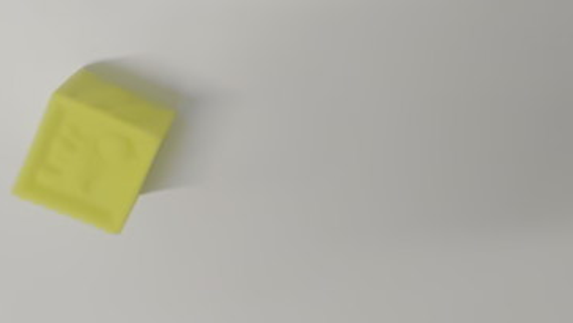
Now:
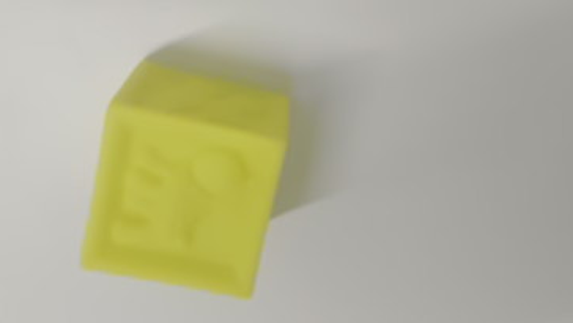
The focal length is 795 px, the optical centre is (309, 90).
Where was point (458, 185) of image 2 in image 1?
[279, 193]
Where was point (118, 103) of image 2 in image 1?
[59, 93]
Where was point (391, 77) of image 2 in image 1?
[246, 112]
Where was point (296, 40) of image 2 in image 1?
[188, 75]
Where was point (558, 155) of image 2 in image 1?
[348, 185]
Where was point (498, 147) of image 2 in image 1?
[309, 172]
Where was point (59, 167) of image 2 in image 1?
[8, 129]
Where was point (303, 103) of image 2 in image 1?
[184, 117]
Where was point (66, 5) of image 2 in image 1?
[37, 21]
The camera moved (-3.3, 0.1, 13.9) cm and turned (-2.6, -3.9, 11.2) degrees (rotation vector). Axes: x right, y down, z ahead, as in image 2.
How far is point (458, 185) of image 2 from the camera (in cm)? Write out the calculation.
Same point in image 1: (279, 193)
Lens distortion: small
Corrected for the turn = (279, 193) rotated by (2.6, 3.9, -11.2) degrees = (350, 155)
Disparity in x = 350 - 458 = -108 px
Pixels from centre = 350 - 309 = 41 px
Depth = (focal length * move right - pixels from centre * move ahead) / disparity = (795 * (-3.3) - 41 * 13.9) / (-108) = (-2623.5 - 569.9) / (-108) = -3193.4 / (-108) = 29.6 cm
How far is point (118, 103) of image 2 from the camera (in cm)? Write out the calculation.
Same point in image 1: (59, 93)
Lens distortion: small
Corrected for the turn = (59, 93) rotated by (2.6, 3.9, -11.2) degrees = (119, 100)
Disparity in y = 100 - 103 = -3 px, too small to triangulate
Depth: about 23.7 cm
